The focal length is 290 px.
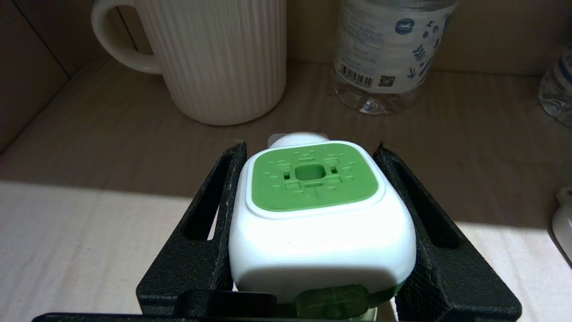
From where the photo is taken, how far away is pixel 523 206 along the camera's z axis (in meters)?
0.172

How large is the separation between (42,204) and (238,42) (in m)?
0.150

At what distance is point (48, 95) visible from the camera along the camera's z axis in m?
0.231

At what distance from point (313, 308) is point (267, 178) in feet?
0.113

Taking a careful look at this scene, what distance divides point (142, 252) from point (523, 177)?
23.4 cm

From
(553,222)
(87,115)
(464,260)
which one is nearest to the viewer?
(464,260)

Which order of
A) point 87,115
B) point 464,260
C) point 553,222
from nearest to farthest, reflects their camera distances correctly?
point 464,260, point 553,222, point 87,115

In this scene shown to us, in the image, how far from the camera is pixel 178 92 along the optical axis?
201 millimetres

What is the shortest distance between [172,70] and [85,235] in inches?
4.35

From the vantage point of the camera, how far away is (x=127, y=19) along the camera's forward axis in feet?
0.684

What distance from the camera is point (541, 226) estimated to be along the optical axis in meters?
0.166

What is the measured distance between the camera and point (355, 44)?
7.15 inches

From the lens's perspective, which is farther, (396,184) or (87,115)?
(87,115)

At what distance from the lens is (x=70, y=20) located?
0.243m

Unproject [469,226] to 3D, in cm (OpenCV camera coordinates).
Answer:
(10.6, 3.6, 16.5)

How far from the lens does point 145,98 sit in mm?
227

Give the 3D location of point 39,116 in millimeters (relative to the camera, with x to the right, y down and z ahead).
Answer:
(-184, -37, 216)

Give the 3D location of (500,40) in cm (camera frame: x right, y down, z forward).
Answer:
(16.8, -9.7, 22.4)

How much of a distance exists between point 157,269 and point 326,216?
0.041 metres

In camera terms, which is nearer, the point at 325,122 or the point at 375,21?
the point at 375,21

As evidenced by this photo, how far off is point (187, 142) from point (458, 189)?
0.179 m

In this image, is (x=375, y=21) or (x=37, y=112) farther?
(x=37, y=112)

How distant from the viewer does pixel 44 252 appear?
6.09 inches
